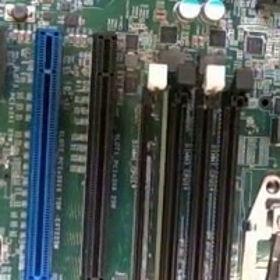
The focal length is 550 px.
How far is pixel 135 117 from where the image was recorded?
8.12 inches

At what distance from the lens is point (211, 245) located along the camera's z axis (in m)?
0.21

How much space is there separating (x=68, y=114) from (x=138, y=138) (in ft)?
0.09

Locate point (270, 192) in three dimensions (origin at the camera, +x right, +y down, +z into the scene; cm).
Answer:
(5.1, 2.1, 21.3)

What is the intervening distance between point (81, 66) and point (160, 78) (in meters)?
0.03

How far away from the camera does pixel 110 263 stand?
0.678 ft

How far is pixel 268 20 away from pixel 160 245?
9.6 cm

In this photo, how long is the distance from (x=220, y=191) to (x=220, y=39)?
2.27 inches

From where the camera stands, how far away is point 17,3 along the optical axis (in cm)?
20.1

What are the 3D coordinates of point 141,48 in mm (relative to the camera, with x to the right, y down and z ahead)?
(0, -34, 207)

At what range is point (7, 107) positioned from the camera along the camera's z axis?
0.661 feet

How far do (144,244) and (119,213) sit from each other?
1.5 centimetres

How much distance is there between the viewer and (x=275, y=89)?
0.698 ft

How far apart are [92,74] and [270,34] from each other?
0.07 meters

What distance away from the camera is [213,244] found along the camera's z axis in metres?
0.21

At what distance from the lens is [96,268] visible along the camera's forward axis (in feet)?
0.66

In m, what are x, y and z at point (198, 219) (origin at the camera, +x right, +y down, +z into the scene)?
(0.022, 0.030, 0.208)

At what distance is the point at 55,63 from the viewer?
19.7cm
